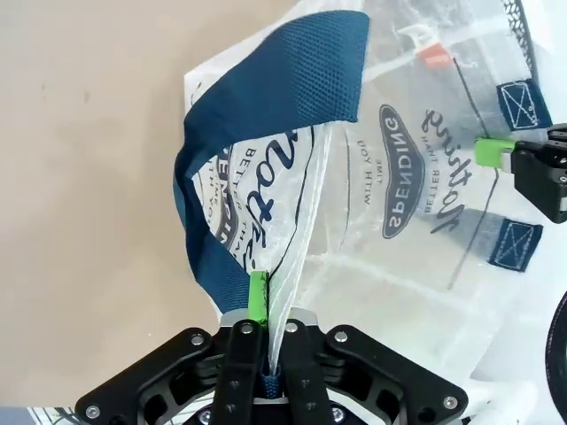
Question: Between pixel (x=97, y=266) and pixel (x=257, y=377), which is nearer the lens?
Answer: Pixel (x=257, y=377)

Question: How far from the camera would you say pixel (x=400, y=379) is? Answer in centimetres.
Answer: 8.4 cm

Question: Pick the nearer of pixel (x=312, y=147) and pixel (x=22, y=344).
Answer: Pixel (x=312, y=147)

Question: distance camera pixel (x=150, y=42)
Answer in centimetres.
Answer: 31.3 cm

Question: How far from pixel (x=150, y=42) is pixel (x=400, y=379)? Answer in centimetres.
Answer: 39.0 cm

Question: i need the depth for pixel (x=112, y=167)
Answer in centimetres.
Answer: 32.5 cm

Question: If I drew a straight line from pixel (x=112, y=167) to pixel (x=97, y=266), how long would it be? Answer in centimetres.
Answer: 11.9 cm

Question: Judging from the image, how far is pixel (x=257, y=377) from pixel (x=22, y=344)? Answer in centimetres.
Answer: 41.6 cm

